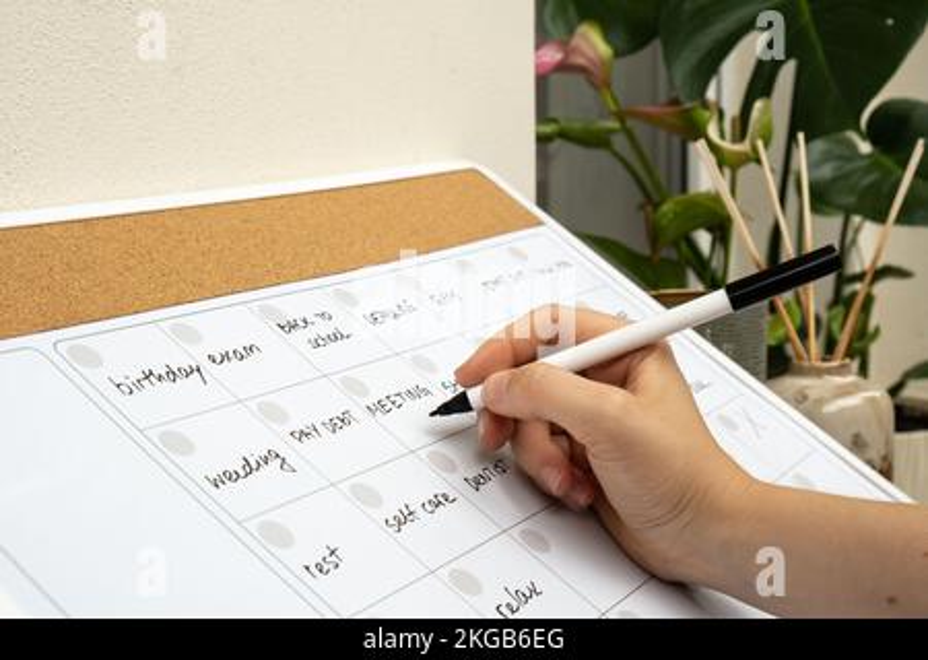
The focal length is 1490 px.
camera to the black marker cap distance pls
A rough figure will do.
About 52 centimetres from the camera.
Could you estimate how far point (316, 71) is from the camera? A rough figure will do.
Somewhere near 63 centimetres.
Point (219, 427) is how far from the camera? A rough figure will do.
Maybe 48 centimetres.
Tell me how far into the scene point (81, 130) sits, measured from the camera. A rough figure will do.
I'd estimate 53 centimetres.
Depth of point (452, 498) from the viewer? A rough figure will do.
51 centimetres from the camera.
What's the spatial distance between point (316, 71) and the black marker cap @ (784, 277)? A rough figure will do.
I get 22 centimetres.
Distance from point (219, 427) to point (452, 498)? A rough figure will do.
Best guess: 8 centimetres.
